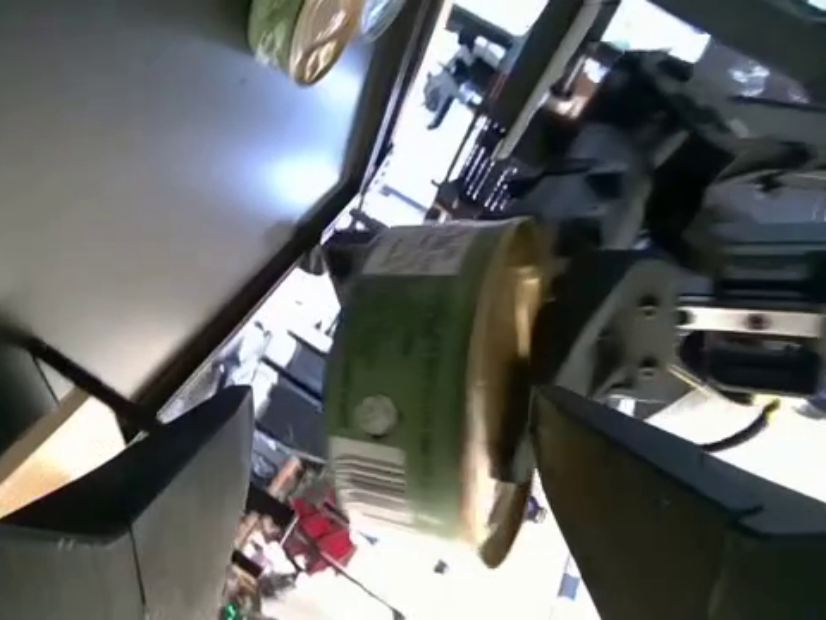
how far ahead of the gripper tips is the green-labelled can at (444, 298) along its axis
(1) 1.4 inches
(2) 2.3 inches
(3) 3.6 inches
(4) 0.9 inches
1
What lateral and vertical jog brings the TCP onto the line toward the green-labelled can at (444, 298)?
Right by 0.6 inches, then up by 0.4 inches
